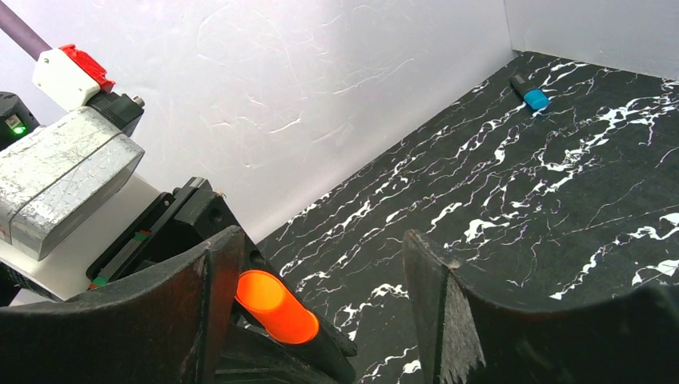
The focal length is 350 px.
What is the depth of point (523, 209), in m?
0.446
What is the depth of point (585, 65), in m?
0.571
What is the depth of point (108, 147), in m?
0.111
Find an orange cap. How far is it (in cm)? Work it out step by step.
Location: (265, 298)
Edges: (260, 322), (290, 293)
Span in the image = sqrt((290 - 260)^2 + (322 - 293)^2) = 42 px
Physical span: about 1.7 cm
Distance from the camera = focal length * physical span / span in the image = 350 * 1.7 / 42 = 14.2 cm
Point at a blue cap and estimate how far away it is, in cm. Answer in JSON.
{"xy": [536, 99], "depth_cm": 54.8}
